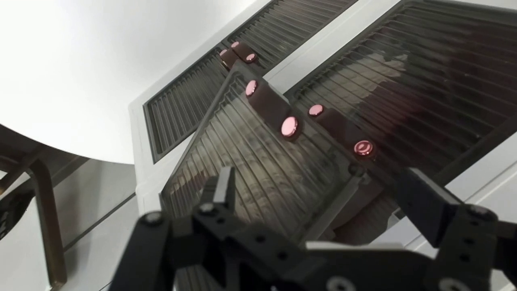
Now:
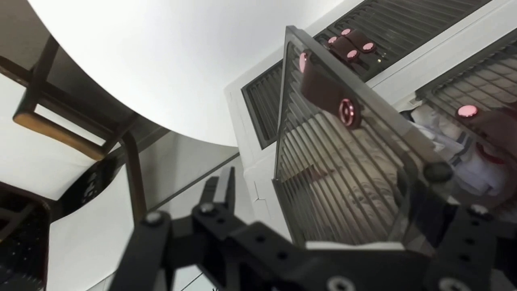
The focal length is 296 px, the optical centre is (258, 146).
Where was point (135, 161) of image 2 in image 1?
[48, 192]
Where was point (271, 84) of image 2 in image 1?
[170, 99]
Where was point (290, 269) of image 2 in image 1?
on the gripper
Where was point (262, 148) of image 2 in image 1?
[154, 162]
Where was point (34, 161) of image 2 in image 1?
out of view
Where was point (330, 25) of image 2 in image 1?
[224, 38]
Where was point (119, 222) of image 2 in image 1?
[30, 263]
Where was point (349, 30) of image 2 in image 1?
[237, 42]
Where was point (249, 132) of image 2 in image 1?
[144, 147]
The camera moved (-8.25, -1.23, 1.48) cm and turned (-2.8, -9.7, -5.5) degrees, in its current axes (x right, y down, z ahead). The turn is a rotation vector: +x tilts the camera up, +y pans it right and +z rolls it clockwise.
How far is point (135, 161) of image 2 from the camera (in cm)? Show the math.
Match in image 1: (48, 192)
Lens distortion: small
With the camera's turn undone = (48, 192) rotated by (2.8, 9.7, 5.5) degrees = (114, 158)
Parallax in x = 114 - 135 = -21 px
Pixels from centre = 114 - 258 = -144 px
Depth = (focal length * move right - pixels from centre * move ahead) / parallax = (296 * (-8.25) - (-144) * 1.48) / (-21) = (-2442 - (-213.12)) / (-21) = -2228.88 / (-21) = 106.1 cm
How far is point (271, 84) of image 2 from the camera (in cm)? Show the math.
Match in image 1: (170, 99)
Lens distortion: small
With the camera's turn undone = (170, 99) rotated by (2.8, 9.7, 5.5) degrees = (227, 80)
Parallax in x = 227 - 271 = -44 px
Pixels from centre = 227 - 258 = -31 px
Depth = (focal length * move right - pixels from centre * move ahead) / parallax = (296 * (-8.25) - (-31) * 1.48) / (-44) = (-2442 - (-45.88)) / (-44) = -2396.12 / (-44) = 54.5 cm
